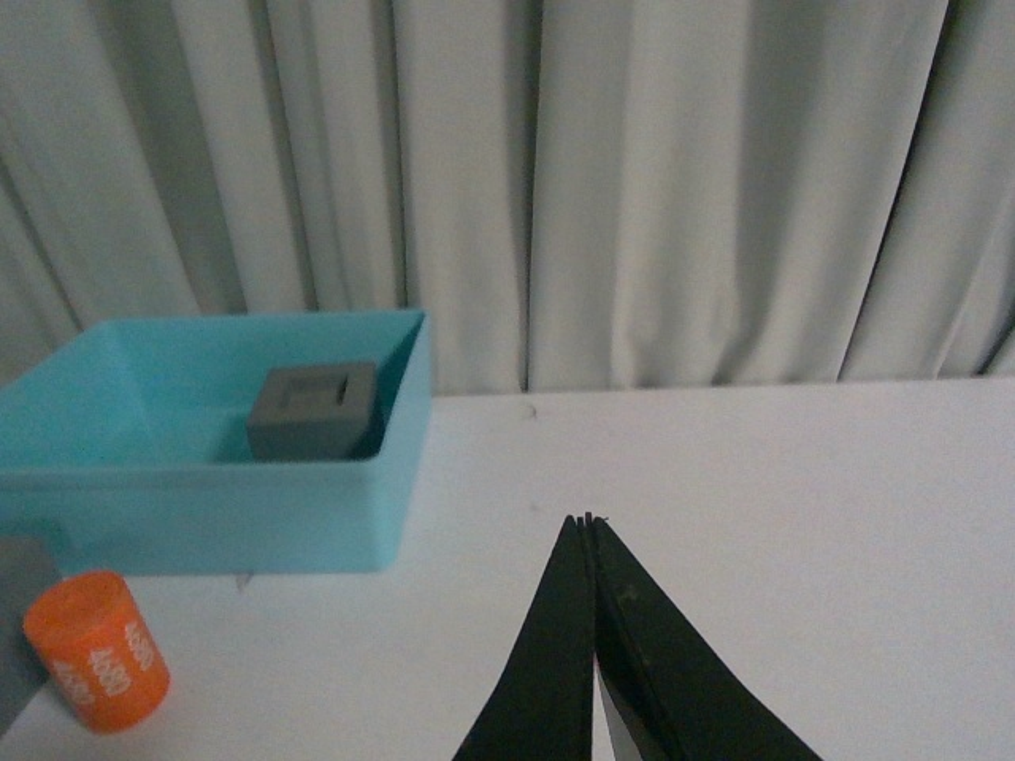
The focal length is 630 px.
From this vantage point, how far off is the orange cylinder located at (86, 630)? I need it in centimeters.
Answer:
32.2 cm
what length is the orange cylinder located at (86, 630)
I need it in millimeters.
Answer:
91 mm
